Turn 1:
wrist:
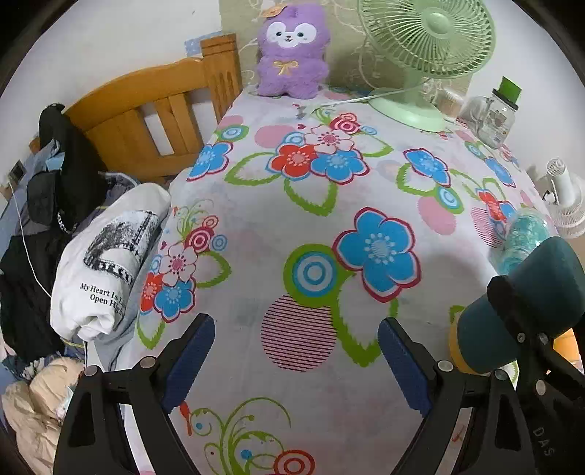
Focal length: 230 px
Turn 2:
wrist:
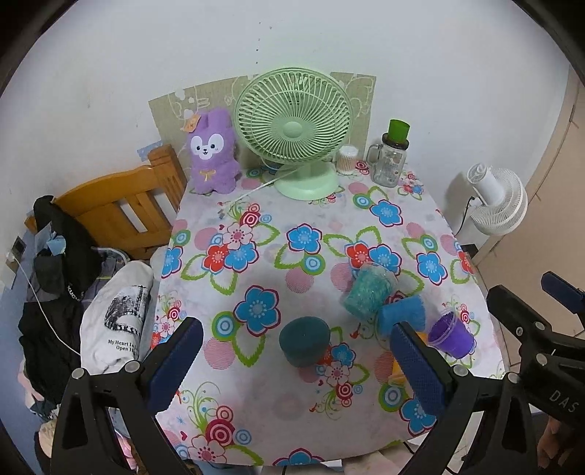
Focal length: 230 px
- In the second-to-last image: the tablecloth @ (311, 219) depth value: 8.5 inches
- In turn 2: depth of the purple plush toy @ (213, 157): 19.5 inches
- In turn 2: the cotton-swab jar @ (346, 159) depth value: 22.4 inches
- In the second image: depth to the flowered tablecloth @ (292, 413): 11.5 inches
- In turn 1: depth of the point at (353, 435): 4.9 inches
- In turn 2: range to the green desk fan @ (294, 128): 13.7 inches
